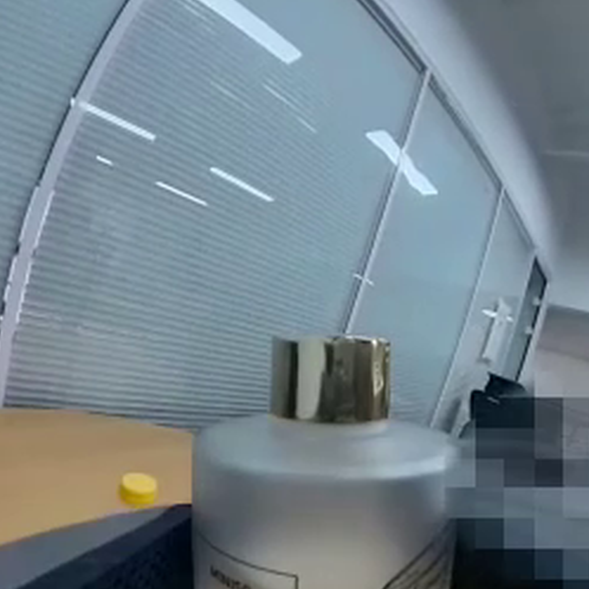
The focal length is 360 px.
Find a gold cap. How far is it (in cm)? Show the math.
Position in the image: (320, 377)
Opposite edges: (273, 379), (389, 379)
Size in pixels = 389 − 273 = 116 px
Real size ≈ 2.5 cm
Depth = focal length × real size ÷ size in pixels = 360 × 2.5 ÷ 116 = 7.8 cm
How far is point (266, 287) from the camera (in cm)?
112.7
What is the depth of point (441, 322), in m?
1.988
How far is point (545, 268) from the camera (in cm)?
335.6
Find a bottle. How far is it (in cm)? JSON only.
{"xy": [320, 528], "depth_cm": 5.9}
